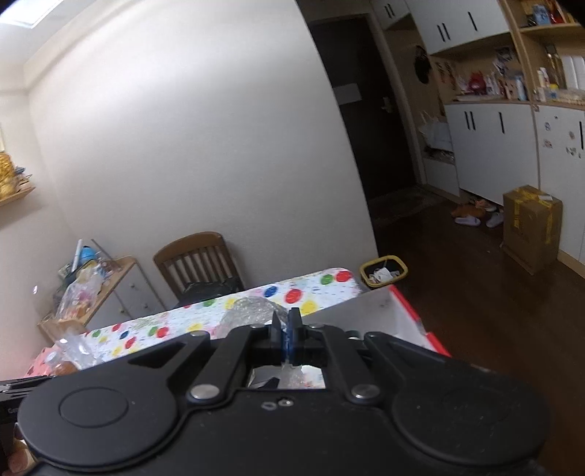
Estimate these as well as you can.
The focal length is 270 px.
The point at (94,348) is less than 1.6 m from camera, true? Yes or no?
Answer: Yes
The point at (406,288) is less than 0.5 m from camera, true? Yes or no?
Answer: No
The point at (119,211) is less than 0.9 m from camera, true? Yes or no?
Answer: No
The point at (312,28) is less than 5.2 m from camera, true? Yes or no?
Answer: Yes
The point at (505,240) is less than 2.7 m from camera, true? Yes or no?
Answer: Yes
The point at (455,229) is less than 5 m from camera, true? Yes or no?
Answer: Yes
